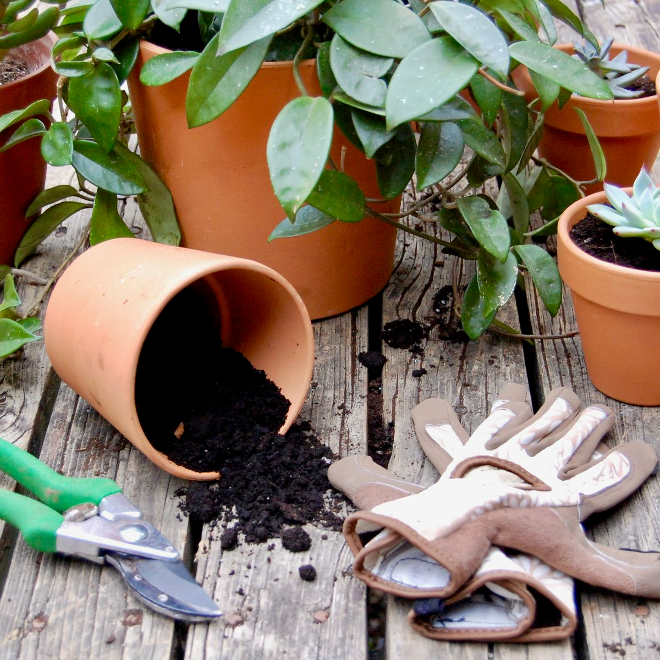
### Which is nearer in depth, the large terracotta pot at 247,192 or the thick green leaf at 299,149? Reply in plain English.
The thick green leaf, it seems.

### Grasp planning: width of the thick green leaf at 299,149? Reply in plain English.
Close to 4.9 cm.

### What's your best estimate of how long the thick green leaf at 299,149 is? Reply in plain English.
9.9 cm, roughly.

